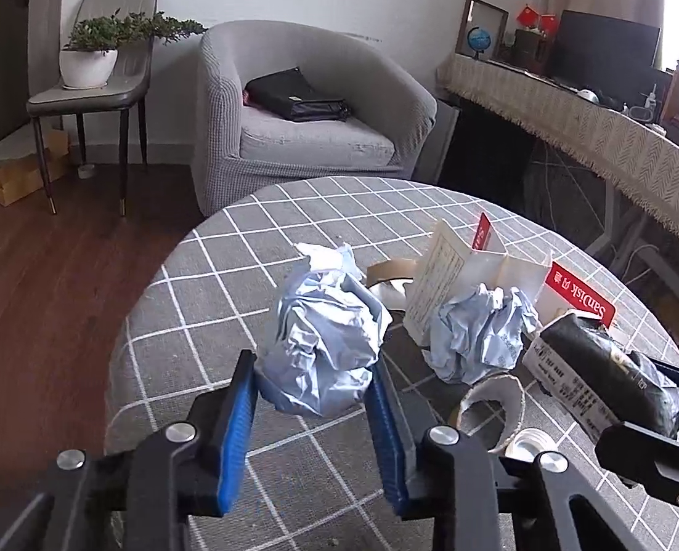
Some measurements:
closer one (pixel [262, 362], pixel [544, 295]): pixel [262, 362]
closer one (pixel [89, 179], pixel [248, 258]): pixel [248, 258]
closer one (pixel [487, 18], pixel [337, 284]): pixel [337, 284]
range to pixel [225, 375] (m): 0.178
